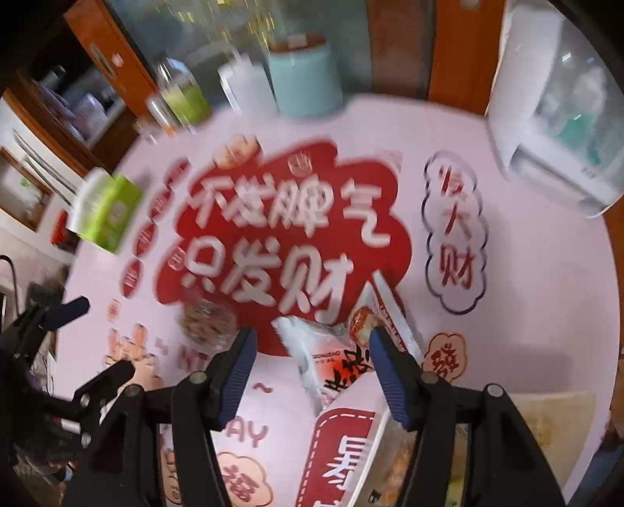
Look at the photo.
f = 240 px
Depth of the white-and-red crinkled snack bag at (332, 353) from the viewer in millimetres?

164 mm

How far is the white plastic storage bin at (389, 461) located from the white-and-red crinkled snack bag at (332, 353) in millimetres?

110 mm

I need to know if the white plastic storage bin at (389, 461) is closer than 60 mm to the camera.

no

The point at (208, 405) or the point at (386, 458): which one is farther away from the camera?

the point at (386, 458)

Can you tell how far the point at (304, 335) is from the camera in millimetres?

178 mm

